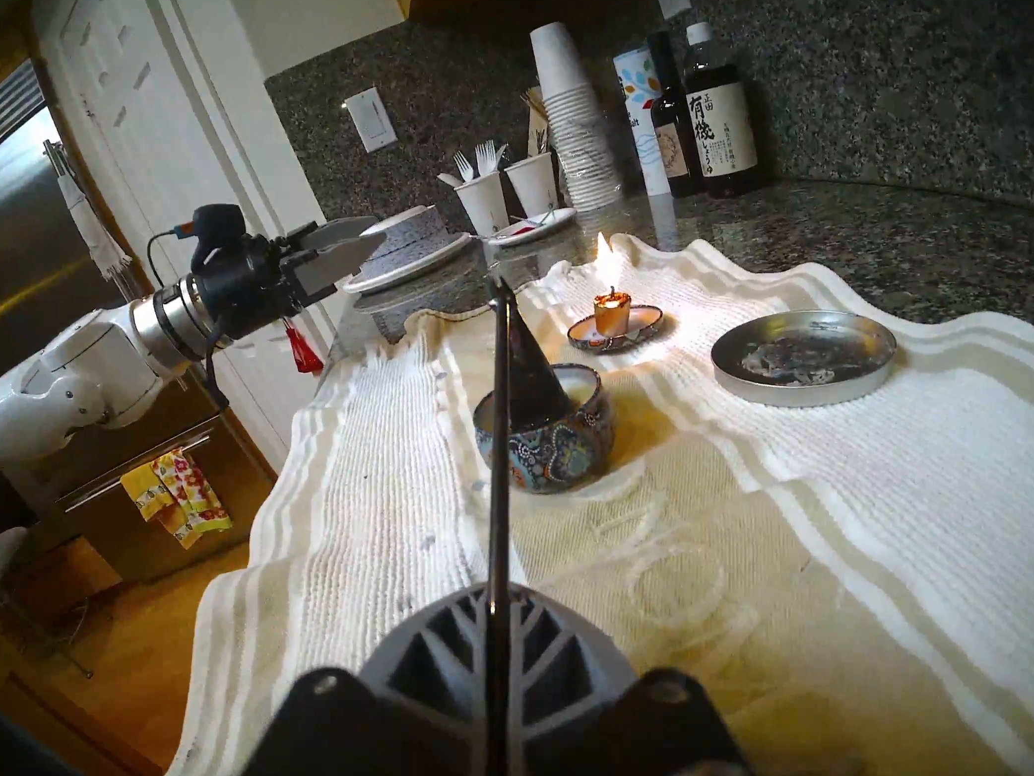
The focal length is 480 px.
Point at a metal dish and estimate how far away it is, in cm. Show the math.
Pixel: (793, 357)
Endpoints: (713, 363), (894, 353)
Size in pixels = √((894 − 713)² + (363 − 353)²) = 181 px
Actual size ≈ 8.0 cm
Distance from the camera = focal length × actual size / size in pixels = 480 × 8.0 / 181 = 21.2 cm
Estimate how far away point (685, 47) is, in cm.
57.8
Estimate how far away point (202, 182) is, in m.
1.103
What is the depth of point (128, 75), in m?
0.983
